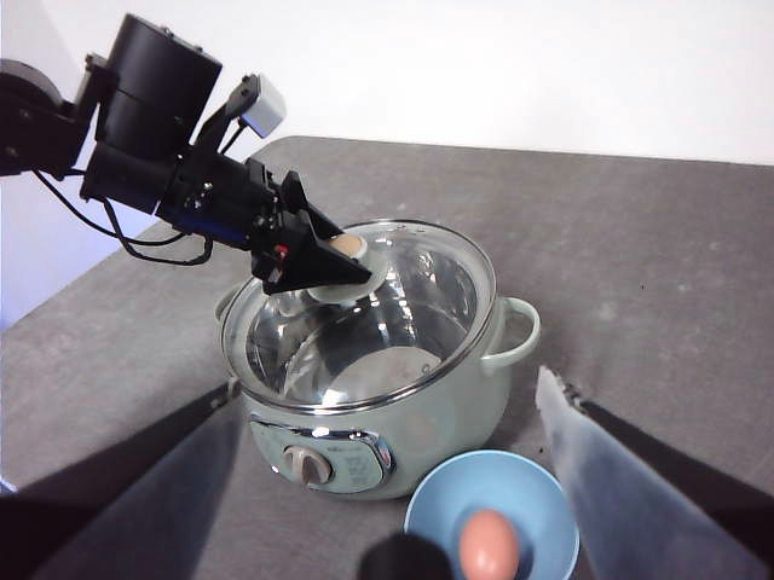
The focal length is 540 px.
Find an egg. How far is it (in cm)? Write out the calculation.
Location: (491, 544)
Endpoints: (458, 544), (519, 544)
Span in the image = 519 - 458 = 61 px
Physical span ≈ 4.3 cm
Distance = focal length · physical span / span in the image = 540 · 4.3 / 61 = 38.1 cm
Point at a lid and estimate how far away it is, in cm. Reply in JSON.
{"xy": [399, 301], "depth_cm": 53.7}
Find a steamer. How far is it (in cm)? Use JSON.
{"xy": [448, 411], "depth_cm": 40.4}
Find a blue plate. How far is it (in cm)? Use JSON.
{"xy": [435, 512], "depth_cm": 41.6}
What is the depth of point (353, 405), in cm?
37.6
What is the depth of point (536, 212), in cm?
74.5
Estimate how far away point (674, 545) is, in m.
0.083
